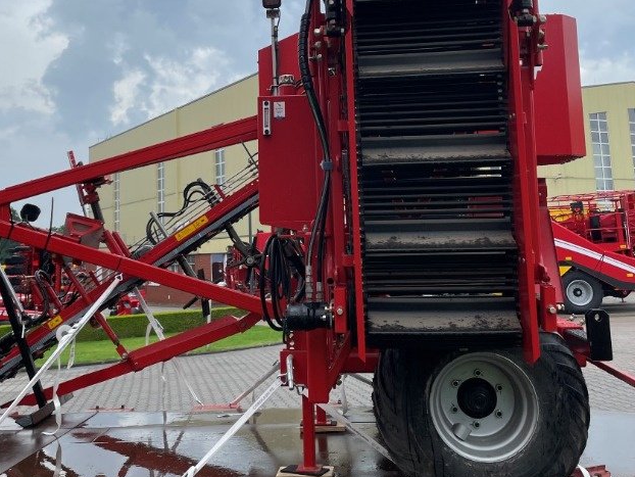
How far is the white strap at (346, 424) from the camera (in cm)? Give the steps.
Edges: (315, 426), (394, 460)
True size ≈ 41.4 cm
Size in the image = √((394 - 315)² + (460 - 426)²) = 86 px
Focal length ≈ 790 px
Distance = focal length · true size / size in the image = 790 · 41.4 / 86 = 380.3 cm
